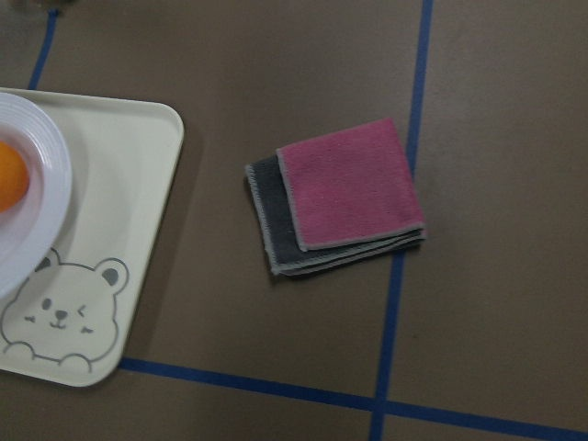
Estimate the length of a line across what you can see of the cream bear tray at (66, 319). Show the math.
Real span ~ 27.1 cm
Edge pixels: (65, 383), (93, 98)
Apparent span = sqrt((93 - 65)**2 + (383 - 98)**2) = 286 px
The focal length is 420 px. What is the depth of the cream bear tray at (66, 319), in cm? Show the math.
Distance from the camera = focal length * real span / apparent span = 420 * 27.1 / 286 = 39.8 cm
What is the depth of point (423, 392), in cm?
34.2
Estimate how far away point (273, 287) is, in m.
0.37
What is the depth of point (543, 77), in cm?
39.3
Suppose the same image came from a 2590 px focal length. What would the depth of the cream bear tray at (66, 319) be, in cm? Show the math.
Distance from the camera = focal length * real span / apparent span = 2590 * 27.1 / 286 = 245.4 cm
